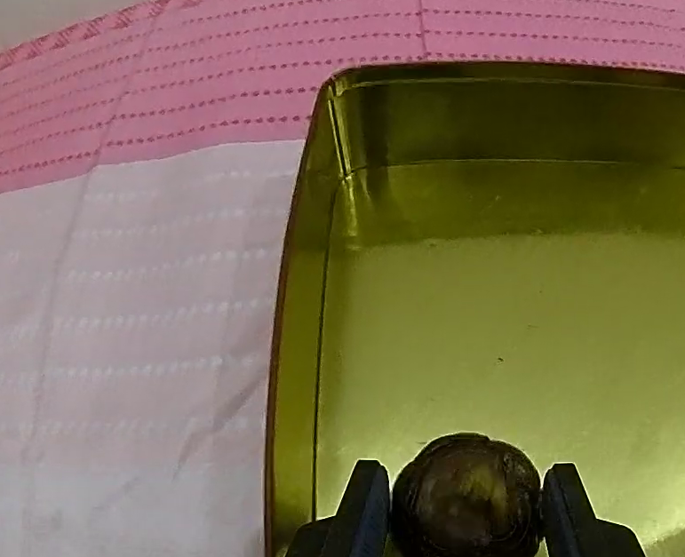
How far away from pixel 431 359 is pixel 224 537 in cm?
8.3

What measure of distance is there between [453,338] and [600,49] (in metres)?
0.182

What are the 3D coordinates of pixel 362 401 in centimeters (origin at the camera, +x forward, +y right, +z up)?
(15.9, 0.6, -3.6)

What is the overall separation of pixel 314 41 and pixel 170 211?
0.386 ft

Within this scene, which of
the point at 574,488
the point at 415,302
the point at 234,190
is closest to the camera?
the point at 574,488

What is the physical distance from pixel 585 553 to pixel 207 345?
0.442 feet

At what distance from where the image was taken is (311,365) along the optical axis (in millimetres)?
152

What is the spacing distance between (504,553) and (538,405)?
0.190 ft

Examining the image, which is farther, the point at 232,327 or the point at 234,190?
the point at 234,190

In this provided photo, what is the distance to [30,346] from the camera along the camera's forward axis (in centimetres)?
19.0

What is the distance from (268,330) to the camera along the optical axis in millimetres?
177

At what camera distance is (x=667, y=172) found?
0.189m

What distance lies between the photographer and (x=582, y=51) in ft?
0.785

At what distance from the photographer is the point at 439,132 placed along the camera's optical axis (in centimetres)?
18.7

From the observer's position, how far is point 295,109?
0.771 ft

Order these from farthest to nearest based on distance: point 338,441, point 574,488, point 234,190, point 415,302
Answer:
point 234,190 → point 415,302 → point 338,441 → point 574,488

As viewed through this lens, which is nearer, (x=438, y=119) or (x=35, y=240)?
(x=438, y=119)

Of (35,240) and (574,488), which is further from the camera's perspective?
(35,240)

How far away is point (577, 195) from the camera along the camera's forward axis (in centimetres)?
18.9

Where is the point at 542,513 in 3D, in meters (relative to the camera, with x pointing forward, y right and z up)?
(0.104, 0.042, -0.051)

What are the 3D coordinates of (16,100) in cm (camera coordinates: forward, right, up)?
(29.2, -21.4, 11.6)

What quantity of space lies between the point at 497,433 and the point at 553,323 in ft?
0.135

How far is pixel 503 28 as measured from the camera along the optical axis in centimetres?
25.3
